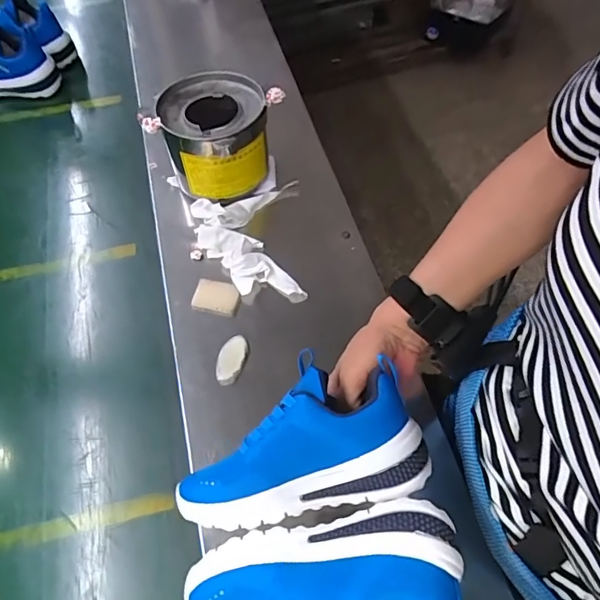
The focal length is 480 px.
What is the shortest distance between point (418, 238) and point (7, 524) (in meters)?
1.374

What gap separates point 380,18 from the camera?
191.8cm

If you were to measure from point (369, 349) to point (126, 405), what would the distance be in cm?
31.6

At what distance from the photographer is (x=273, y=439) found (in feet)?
1.191

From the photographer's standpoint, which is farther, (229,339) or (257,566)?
(229,339)

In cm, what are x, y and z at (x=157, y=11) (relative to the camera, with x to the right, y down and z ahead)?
(-34.8, -69.6, 118.1)

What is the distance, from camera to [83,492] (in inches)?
19.07

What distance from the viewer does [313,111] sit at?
5.203ft

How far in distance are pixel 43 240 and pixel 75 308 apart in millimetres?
144

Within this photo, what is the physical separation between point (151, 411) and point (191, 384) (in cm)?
7.0

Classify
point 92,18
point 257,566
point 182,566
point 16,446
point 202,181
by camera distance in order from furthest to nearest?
point 92,18, point 202,181, point 16,446, point 182,566, point 257,566

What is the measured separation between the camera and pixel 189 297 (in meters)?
0.600

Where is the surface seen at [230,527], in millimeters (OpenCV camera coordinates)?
(-54, 175, 356)

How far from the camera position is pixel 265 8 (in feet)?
5.035

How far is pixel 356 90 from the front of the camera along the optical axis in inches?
69.83

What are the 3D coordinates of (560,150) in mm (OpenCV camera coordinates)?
(174, -99, 330)

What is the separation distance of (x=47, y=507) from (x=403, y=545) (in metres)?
0.374

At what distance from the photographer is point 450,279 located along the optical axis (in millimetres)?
397

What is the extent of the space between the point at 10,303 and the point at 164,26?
2.964 feet

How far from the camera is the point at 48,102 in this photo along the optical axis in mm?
843

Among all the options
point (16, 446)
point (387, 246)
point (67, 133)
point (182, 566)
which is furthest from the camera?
point (387, 246)

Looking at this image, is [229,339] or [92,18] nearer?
[229,339]

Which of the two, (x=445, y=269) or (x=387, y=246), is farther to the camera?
(x=387, y=246)
